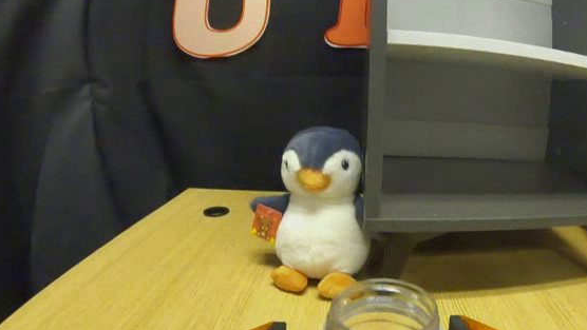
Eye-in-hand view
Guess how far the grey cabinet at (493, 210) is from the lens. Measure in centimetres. approximately 32.0 centimetres
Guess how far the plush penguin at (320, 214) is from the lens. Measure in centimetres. approximately 40.6 centimetres
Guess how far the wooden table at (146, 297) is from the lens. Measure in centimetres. approximately 39.2 centimetres
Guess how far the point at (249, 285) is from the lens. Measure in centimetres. approximately 43.0 centimetres
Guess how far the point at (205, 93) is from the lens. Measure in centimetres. approximately 82.1 centimetres
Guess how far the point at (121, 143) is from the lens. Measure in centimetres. approximately 87.6 centimetres
